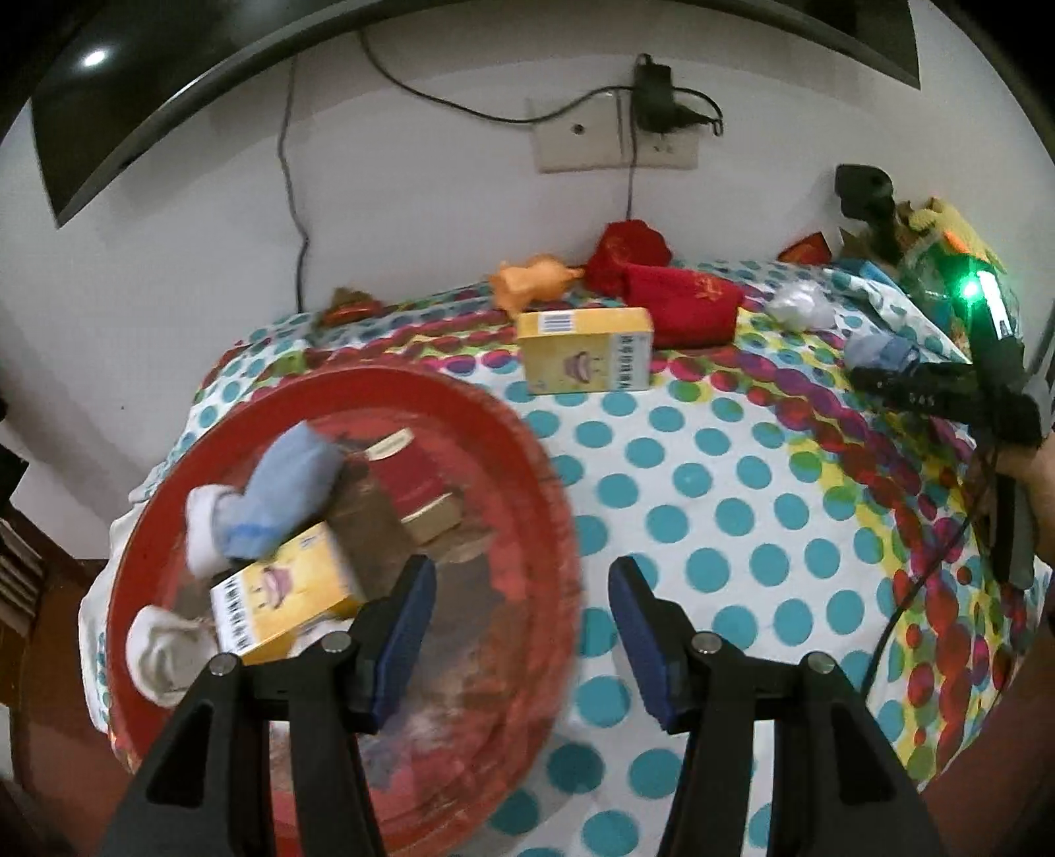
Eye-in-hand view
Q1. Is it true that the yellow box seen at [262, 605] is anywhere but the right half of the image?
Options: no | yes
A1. yes

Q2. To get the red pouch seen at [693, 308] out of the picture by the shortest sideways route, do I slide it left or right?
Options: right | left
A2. right

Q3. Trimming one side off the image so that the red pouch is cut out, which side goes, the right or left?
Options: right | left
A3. right

